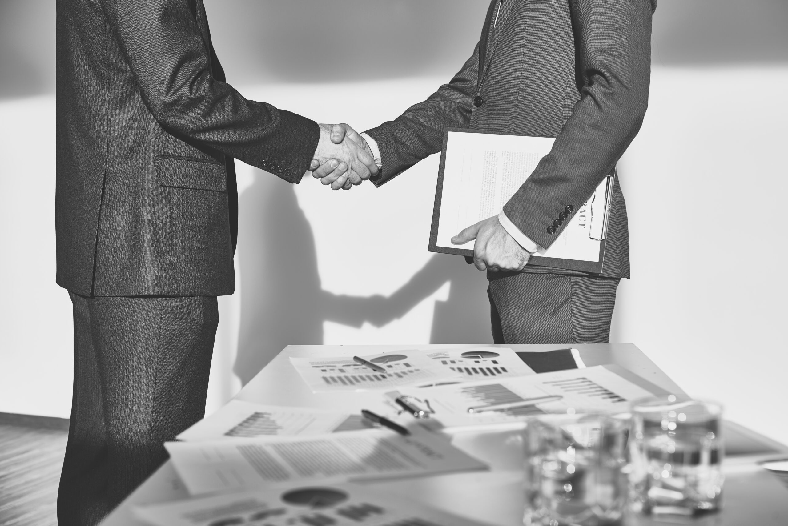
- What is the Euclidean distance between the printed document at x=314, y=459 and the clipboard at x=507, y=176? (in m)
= 0.77
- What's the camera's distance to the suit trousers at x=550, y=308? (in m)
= 1.74
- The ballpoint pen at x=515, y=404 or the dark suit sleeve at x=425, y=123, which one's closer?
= ballpoint pen
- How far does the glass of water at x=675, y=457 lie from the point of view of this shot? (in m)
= 0.97
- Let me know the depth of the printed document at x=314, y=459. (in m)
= 1.07
